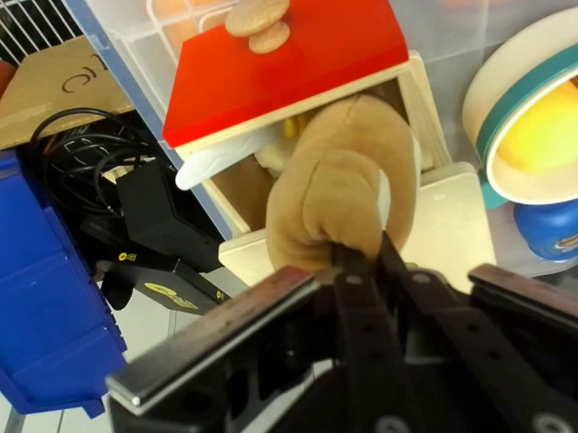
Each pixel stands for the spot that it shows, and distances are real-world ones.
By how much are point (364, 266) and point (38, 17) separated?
2.197 feet

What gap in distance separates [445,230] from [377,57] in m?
0.108

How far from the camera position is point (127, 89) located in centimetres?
29.4

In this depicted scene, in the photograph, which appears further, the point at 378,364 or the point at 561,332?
the point at 561,332

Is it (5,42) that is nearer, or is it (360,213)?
(360,213)

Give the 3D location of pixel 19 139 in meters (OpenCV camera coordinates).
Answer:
(-0.303, -0.086, 0.497)

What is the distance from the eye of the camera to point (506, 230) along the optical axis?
44.1 cm

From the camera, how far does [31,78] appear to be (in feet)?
1.946

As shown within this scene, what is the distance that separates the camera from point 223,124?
202mm

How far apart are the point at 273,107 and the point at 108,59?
0.143 m

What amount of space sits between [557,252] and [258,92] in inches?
12.90

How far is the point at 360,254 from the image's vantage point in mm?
151

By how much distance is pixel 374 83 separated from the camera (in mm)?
188

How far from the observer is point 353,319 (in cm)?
10.0

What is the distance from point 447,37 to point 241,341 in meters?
0.252

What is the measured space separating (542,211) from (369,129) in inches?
9.79

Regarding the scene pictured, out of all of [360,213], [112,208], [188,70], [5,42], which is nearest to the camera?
[360,213]

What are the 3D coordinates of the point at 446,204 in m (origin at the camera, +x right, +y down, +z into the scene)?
(0.081, -0.006, 0.226)

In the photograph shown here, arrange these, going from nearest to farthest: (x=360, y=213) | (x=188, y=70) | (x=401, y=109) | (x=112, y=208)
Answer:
(x=360, y=213) < (x=401, y=109) < (x=188, y=70) < (x=112, y=208)

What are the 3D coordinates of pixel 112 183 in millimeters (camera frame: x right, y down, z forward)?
(-211, -40, 529)

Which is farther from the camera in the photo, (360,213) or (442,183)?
(442,183)

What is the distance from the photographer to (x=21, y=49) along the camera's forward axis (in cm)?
64.7

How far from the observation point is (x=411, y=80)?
186 millimetres
